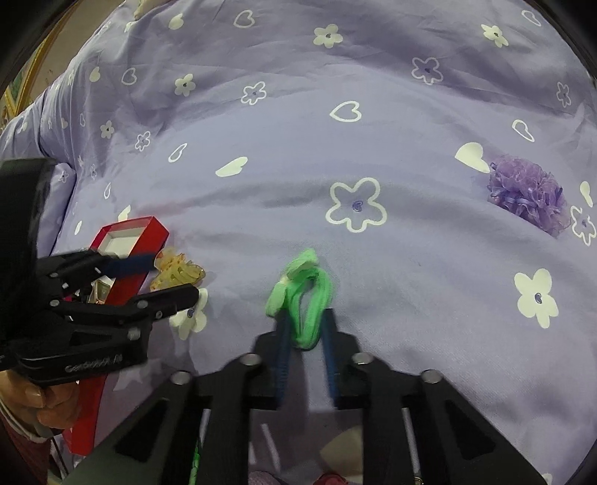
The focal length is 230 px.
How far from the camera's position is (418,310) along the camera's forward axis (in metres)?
0.11

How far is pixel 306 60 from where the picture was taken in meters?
0.24

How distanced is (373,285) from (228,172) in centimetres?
18.2

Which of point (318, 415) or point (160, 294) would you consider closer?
point (318, 415)

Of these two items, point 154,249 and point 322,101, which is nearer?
point 154,249

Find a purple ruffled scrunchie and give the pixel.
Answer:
(526, 194)

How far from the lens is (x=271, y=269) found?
150mm

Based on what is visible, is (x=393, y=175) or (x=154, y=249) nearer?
(x=393, y=175)

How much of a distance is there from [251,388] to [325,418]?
5.4cm

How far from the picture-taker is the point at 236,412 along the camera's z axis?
0.179 ft

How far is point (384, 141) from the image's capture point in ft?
0.62

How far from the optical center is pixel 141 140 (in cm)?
32.2

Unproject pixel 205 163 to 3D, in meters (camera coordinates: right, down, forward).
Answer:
(-0.117, -0.110, 0.242)

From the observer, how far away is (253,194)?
7.47 inches

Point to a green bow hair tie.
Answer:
(304, 298)

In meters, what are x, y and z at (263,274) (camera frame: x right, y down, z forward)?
(-0.026, 0.012, 0.150)

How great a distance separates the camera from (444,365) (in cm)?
9.1

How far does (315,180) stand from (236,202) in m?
0.07

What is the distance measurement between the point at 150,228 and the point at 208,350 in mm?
144
